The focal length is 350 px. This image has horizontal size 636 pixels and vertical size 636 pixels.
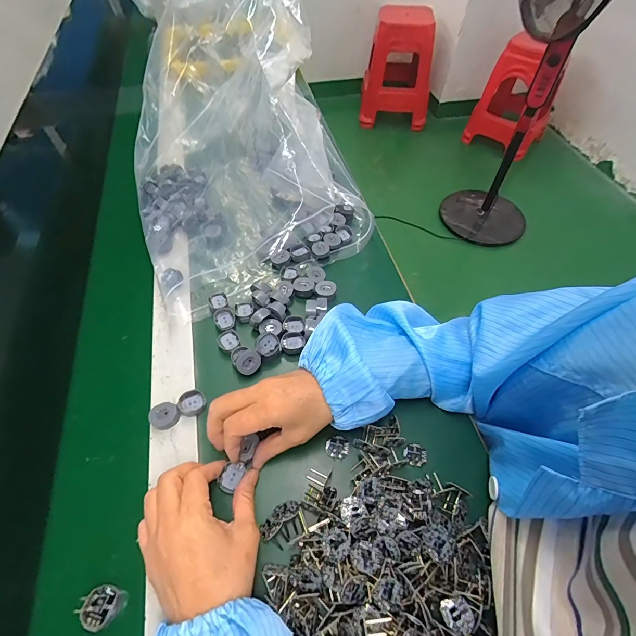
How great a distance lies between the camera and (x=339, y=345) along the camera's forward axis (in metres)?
0.334

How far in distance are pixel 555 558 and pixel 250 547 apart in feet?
0.749

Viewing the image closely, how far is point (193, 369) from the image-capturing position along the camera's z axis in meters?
0.416

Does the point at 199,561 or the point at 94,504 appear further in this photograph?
the point at 94,504

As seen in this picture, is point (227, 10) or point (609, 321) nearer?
point (609, 321)

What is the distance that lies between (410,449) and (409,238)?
1.291 m

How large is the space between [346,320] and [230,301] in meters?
0.184

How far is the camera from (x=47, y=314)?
91.4 centimetres

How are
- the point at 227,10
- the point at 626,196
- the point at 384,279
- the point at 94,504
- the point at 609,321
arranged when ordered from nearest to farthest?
1. the point at 609,321
2. the point at 94,504
3. the point at 384,279
4. the point at 227,10
5. the point at 626,196

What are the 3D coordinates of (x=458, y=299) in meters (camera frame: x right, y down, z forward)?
(0.625, -0.082, 1.552)

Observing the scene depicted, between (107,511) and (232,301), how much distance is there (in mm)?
265

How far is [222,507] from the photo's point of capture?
12.80 inches

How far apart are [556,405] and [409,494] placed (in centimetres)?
15.1

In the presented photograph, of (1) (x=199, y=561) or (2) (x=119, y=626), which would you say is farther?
(2) (x=119, y=626)

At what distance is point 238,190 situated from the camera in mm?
613

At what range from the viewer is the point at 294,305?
474mm

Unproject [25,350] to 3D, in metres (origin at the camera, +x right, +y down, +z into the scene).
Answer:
(-0.691, 0.076, 0.826)

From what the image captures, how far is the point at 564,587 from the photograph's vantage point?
241 mm

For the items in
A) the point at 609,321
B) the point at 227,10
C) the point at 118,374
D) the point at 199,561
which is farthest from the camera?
the point at 227,10

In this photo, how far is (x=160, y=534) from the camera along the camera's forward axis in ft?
0.921

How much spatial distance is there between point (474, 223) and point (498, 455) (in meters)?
1.440

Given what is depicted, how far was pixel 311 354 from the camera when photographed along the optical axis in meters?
0.346

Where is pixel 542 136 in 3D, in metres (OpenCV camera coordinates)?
(1.185, -0.959, 1.848)
